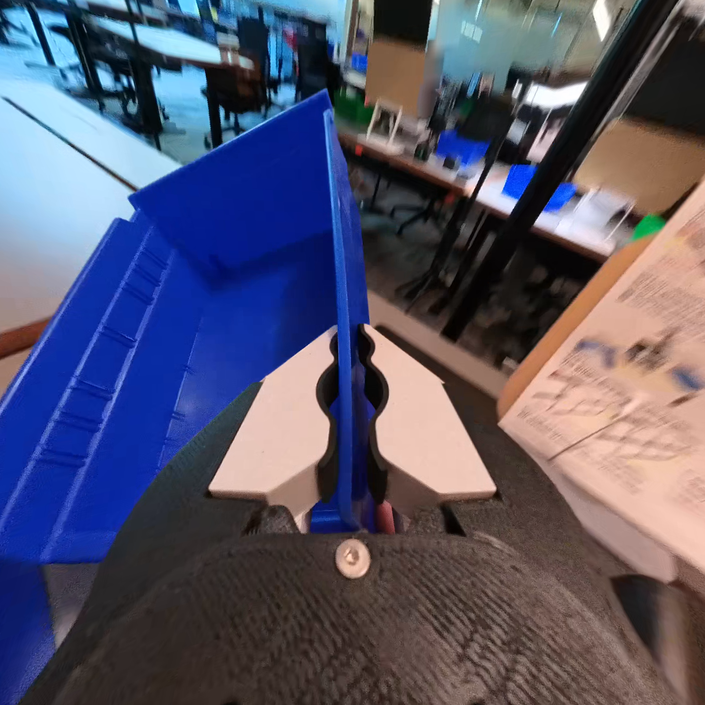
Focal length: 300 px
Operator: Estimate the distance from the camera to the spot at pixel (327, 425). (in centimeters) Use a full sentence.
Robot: Measured from the camera, the spot at pixel (327, 425) is 7.9 cm away.
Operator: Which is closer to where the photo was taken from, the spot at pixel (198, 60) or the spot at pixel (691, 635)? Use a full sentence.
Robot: Of the spot at pixel (198, 60) and the spot at pixel (691, 635), the one in front from the camera's view is the spot at pixel (691, 635).
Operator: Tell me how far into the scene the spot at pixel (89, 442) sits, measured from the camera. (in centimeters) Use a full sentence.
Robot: Seen from the camera, the spot at pixel (89, 442) lies at a depth of 20.1 cm.
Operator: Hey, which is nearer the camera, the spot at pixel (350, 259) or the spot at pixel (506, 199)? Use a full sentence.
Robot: Between the spot at pixel (350, 259) and the spot at pixel (506, 199), the one that comes first in depth is the spot at pixel (350, 259).
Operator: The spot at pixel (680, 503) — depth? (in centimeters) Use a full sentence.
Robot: Along the camera's viewing axis, the spot at pixel (680, 503) is 26.2 cm out.
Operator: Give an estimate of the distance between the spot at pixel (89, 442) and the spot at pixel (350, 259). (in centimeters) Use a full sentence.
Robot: The direct distance between the spot at pixel (89, 442) and the spot at pixel (350, 259) works out to 21.5 cm.
